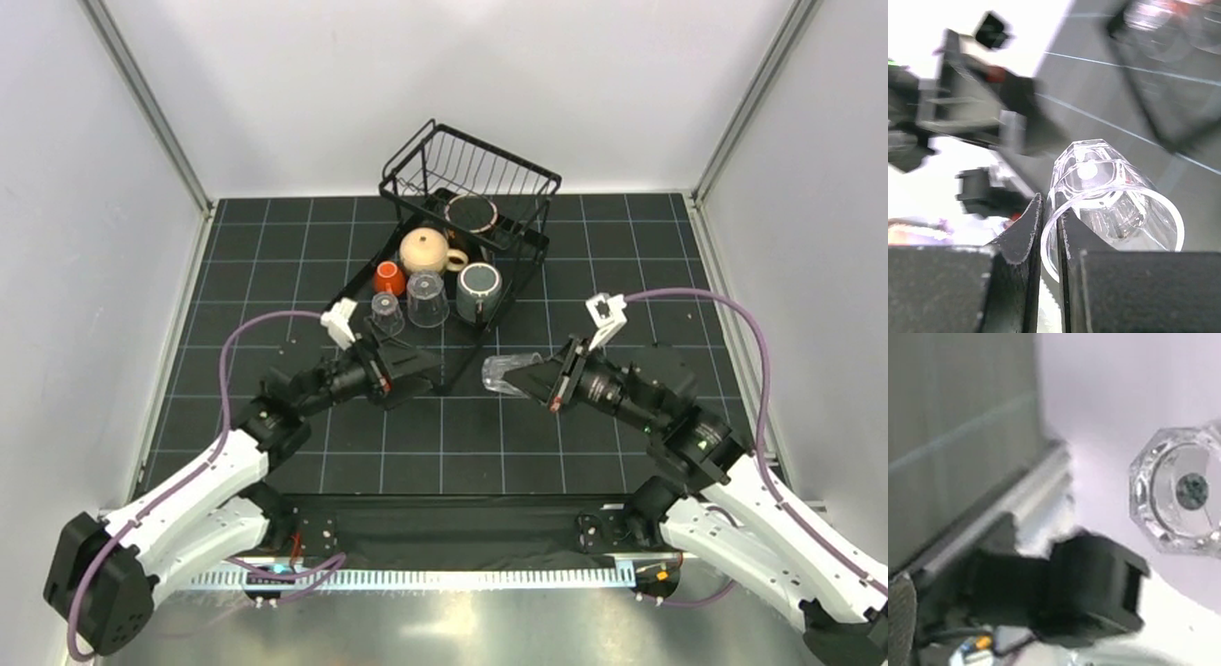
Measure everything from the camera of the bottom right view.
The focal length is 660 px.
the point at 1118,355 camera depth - 759 millimetres
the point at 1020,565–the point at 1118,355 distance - 325 millimetres
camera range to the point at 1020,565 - 545 millimetres
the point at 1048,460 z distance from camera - 768 millimetres
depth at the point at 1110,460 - 816 millimetres
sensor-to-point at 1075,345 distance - 769 millimetres
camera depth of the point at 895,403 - 463 millimetres
